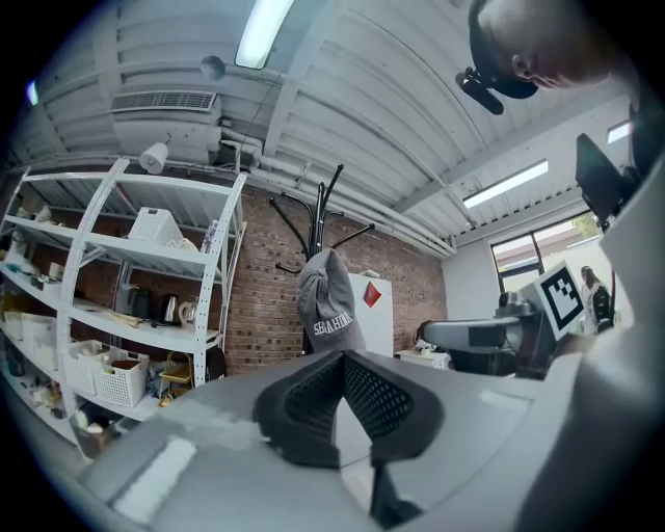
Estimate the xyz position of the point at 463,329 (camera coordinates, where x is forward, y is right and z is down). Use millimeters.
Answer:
(124, 125, 60)

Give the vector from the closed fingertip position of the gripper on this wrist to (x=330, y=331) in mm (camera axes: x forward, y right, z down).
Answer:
(203, -19, 77)

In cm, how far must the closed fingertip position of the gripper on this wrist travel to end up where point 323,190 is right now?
63.0

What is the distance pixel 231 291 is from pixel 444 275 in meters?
3.864

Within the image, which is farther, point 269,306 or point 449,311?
point 449,311

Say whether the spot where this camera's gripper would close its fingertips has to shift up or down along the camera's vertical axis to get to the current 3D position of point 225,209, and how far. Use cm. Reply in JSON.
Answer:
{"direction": "up", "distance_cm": 37.9}

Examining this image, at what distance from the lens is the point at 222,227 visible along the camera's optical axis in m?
0.696

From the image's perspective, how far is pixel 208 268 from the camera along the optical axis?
2.041 feet

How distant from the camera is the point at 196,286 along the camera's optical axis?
1.033 metres

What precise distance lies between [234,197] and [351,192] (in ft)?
3.940

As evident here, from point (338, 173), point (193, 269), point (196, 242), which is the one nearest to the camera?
point (338, 173)

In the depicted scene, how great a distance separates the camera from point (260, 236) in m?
1.425

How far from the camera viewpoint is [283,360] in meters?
1.250

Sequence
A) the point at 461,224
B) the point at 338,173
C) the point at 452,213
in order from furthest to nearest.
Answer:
the point at 461,224 → the point at 452,213 → the point at 338,173

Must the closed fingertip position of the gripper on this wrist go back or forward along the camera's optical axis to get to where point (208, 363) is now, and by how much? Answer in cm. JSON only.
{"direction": "forward", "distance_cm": 44.2}

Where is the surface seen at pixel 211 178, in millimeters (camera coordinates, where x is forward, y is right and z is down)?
(1279, -1338, -980)

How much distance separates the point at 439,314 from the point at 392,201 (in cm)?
228.4

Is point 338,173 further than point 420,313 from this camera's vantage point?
No

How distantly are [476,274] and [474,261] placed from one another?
285 mm

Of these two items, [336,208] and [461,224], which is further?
[461,224]

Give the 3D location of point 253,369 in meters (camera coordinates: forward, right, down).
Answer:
(1.110, -0.708, 0.849)

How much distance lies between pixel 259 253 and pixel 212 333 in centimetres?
79.1

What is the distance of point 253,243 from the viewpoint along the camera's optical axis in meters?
1.375

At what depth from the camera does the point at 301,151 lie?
1472 millimetres

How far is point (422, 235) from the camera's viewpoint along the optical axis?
242.5 cm

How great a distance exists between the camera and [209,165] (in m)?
1.145

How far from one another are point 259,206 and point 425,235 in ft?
7.812
